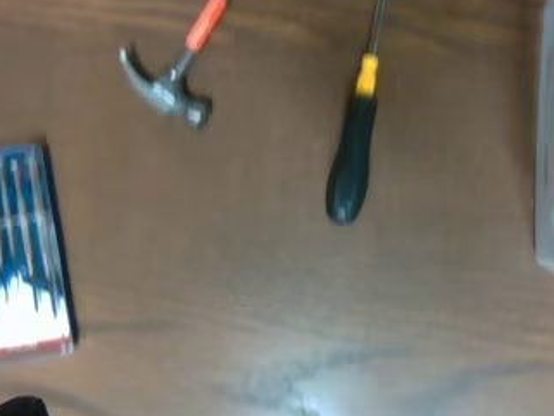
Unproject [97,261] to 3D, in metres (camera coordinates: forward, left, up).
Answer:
(0.365, 0.113, -0.034)

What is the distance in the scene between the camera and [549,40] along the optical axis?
0.992 feet

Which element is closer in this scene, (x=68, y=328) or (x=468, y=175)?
(x=468, y=175)

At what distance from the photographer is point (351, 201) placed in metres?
0.330

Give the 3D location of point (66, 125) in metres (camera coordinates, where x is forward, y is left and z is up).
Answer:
(0.373, 0.133, 0.052)

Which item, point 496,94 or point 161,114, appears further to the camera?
point 161,114

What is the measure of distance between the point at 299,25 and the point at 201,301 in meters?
0.181

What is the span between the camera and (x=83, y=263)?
0.366m

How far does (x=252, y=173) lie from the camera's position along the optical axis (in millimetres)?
351

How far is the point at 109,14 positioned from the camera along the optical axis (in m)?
0.371

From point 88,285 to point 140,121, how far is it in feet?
0.357

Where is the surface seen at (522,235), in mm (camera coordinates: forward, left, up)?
(323, -146, -16)

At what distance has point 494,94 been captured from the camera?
0.329 m

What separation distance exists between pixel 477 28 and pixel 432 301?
167 mm

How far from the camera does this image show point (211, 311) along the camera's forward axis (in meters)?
0.351

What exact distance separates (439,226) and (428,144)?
0.166 feet

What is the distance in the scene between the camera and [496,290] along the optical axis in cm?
32.4

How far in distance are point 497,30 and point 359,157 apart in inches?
4.48

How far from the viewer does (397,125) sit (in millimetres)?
338

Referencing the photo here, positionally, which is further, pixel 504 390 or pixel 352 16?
pixel 352 16

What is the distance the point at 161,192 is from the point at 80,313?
93 mm
